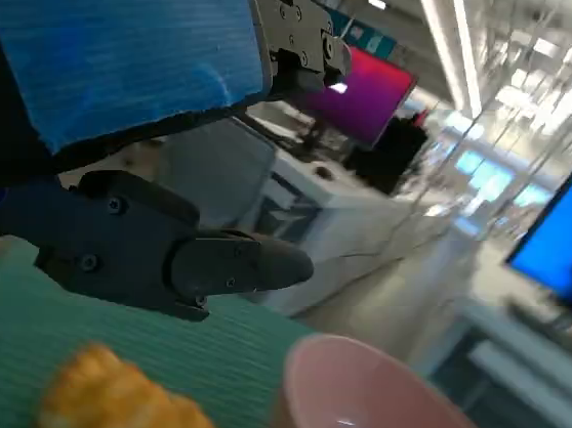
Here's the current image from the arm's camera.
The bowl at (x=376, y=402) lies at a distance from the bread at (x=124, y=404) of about 8.6 inches.
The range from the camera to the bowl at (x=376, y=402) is 14.1 inches.
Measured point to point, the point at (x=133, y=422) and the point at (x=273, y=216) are 47.1 inches apart.
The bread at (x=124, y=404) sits 9.6 inches from the camera.
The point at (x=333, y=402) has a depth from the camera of 13.8 inches.
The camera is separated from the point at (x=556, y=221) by 42.3 inches.
